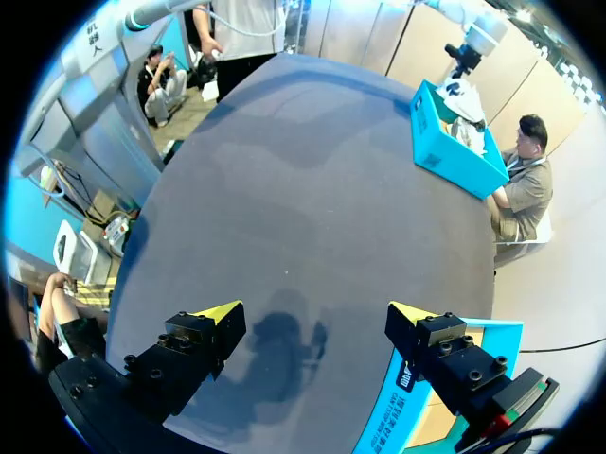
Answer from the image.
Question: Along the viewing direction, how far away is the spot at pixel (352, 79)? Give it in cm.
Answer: Estimated at 63.4 centimeters.

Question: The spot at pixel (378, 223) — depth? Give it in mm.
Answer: 413 millimeters.

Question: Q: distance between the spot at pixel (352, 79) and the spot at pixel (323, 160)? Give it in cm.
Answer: Somewhere around 50.8 centimeters.

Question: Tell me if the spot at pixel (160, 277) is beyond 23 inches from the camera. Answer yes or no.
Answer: No.

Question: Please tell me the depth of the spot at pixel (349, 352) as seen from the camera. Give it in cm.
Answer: Looks like 31.8 centimeters.

